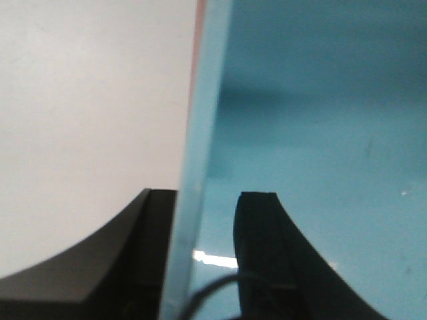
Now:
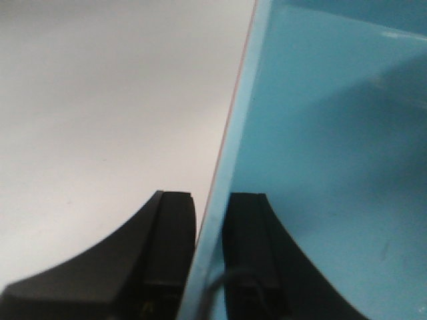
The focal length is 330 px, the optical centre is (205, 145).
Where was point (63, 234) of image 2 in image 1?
[35, 229]
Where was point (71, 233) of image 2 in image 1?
[45, 227]
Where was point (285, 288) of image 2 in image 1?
on the gripper
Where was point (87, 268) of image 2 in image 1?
on the gripper
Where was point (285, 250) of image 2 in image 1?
on the gripper
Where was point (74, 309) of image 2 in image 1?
on the gripper
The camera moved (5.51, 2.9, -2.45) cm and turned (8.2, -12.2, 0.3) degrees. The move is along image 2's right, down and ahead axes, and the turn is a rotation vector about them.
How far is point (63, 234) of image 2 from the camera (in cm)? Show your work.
Match in image 1: (35, 229)
Lens distortion: small
Corrected for the turn = (35, 229) rotated by (-8.2, 12.2, -0.3) degrees = (111, 273)
Disparity in x = 111 - 63 = 48 px
Pixels from centre = 111 - 205 = -94 px
Depth = (focal length × move right - pixels from centre × move ahead) / disparity = (330 × 5.51 - (-94) × (-2.45)) / 48 = (1818.3 - 230.3) / 48 = 1588 / 48 = 33.1 cm
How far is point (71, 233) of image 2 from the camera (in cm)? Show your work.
Match in image 1: (45, 227)
Lens distortion: small
Corrected for the turn = (45, 227) rotated by (-8.2, 12.2, -0.3) degrees = (120, 272)
Disparity in x = 120 - 71 = 49 px
Pixels from centre = 120 - 205 = -85 px
Depth = (focal length × move right - pixels from centre × move ahead) / disparity = (330 × 5.51 - (-85) × (-2.45)) / 49 = (1818.3 - 208.25) / 49 = 1610.05 / 49 = 32.9 cm
